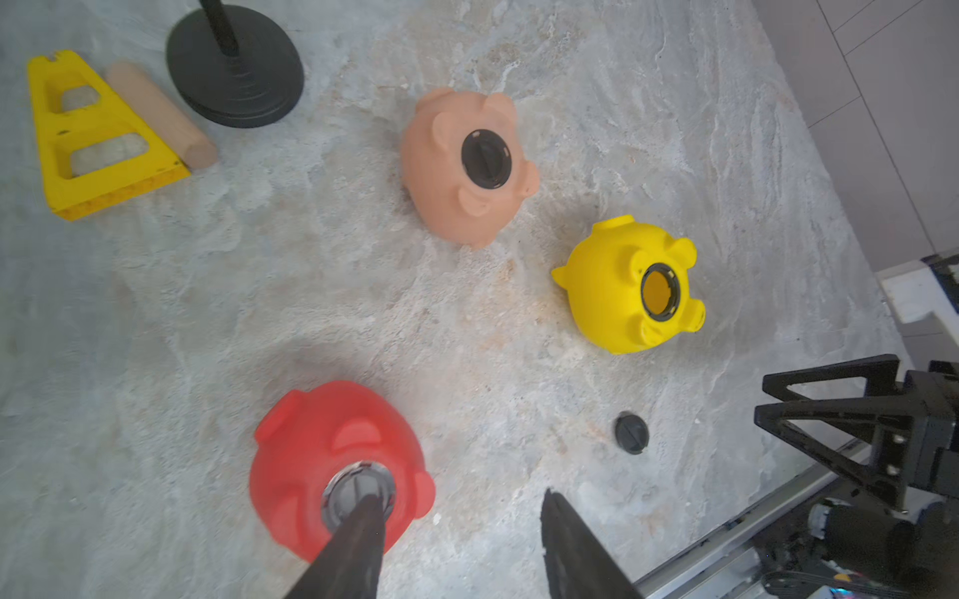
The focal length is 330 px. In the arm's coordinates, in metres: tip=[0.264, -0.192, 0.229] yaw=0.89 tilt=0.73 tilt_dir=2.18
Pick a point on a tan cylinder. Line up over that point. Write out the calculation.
Tan cylinder: pixel (128, 80)
Spot straight below the gripper: (415, 441)
Gap right in the image ≈ -0.237 m
Gap up in the image ≈ 0.269 m
Image right, in the arm's axes = (cos(yaw), sin(yaw)) = (cos(0.89), sin(0.89)) = (0.629, 0.777)
Image up, in the arm's axes = (-sin(yaw), cos(yaw)) = (-0.777, 0.629)
Move = gap right * image right + gap up * image up = -0.237 * (0.629, 0.777) + 0.269 * (-0.777, 0.629) = (-0.358, -0.015) m
New position = tip + move = (0.264, -0.192) + (-0.358, -0.015) = (-0.094, -0.207) m
Distance to move = sqrt((-0.358)^2 + (-0.015)^2) = 0.358 m
Lined up before the move (within 0.02 m)? 0.358 >= 0.02, so no
